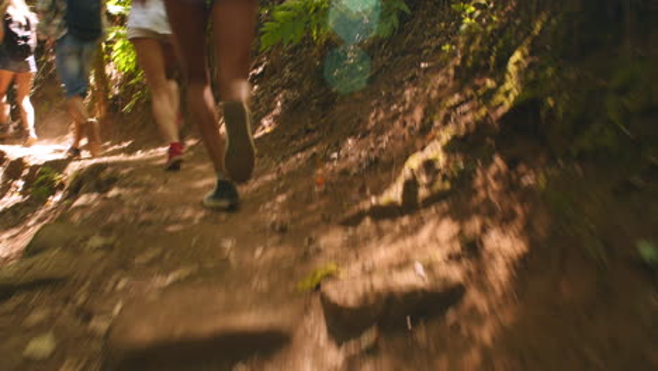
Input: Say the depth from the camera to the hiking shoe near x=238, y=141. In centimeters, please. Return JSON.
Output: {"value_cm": 162.4}
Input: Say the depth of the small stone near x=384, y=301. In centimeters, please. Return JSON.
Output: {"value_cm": 124.6}
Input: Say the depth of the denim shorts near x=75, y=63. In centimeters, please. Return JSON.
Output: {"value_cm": 294.4}
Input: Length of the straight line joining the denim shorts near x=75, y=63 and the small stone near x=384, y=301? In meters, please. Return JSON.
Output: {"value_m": 2.500}
